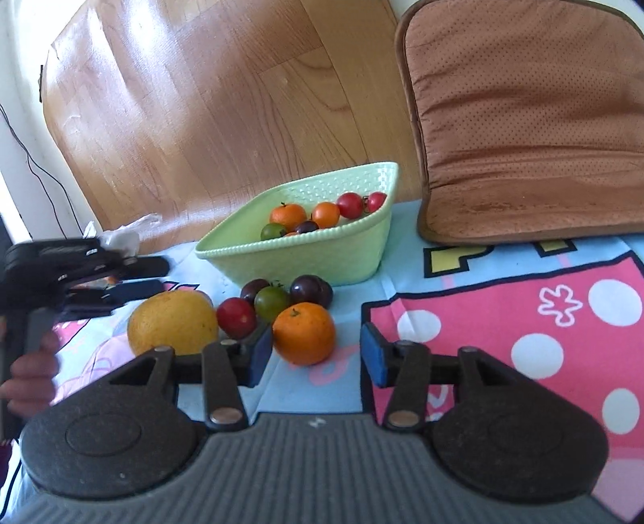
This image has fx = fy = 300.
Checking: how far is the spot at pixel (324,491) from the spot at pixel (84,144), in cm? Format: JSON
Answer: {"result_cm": 72.2}
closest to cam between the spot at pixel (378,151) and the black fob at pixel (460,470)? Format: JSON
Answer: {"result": null}
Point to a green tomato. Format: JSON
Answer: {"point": [271, 302]}
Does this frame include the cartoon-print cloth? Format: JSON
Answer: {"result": true}
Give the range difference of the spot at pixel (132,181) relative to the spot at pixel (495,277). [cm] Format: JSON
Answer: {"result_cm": 33.1}
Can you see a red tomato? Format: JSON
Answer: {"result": true}
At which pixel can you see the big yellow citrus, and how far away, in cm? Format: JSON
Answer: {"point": [173, 322], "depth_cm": 16.0}
